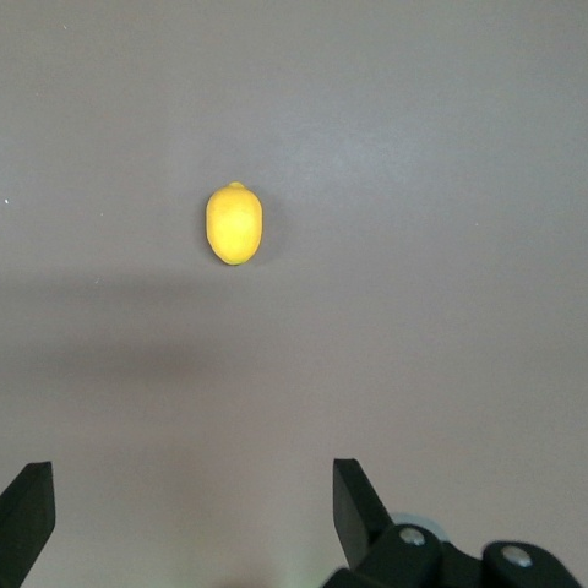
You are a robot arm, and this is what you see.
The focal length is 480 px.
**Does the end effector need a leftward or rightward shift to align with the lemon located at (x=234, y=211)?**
Right

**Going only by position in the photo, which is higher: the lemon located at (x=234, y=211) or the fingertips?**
The lemon located at (x=234, y=211)

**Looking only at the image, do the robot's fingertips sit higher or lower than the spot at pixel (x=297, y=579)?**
Higher

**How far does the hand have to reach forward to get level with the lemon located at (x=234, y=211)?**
Around 35.9cm

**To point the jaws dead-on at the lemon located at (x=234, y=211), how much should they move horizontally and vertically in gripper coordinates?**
2.5cm to the right, 10.9cm up

